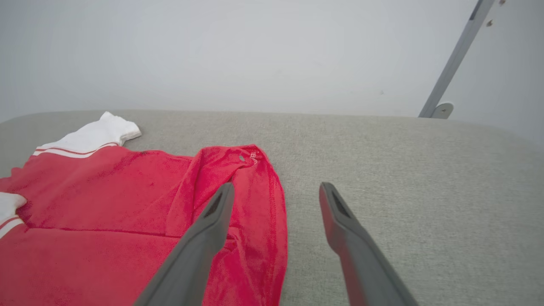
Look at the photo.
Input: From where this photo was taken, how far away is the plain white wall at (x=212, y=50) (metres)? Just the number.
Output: 0.457
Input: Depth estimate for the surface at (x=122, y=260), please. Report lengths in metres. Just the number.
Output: 0.200
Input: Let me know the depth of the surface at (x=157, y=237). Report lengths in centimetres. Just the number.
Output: 21.1
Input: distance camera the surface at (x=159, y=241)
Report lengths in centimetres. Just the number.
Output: 20.8
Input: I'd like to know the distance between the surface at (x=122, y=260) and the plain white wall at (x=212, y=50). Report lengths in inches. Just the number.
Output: 16.3
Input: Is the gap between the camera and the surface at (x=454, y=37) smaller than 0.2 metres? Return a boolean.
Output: false
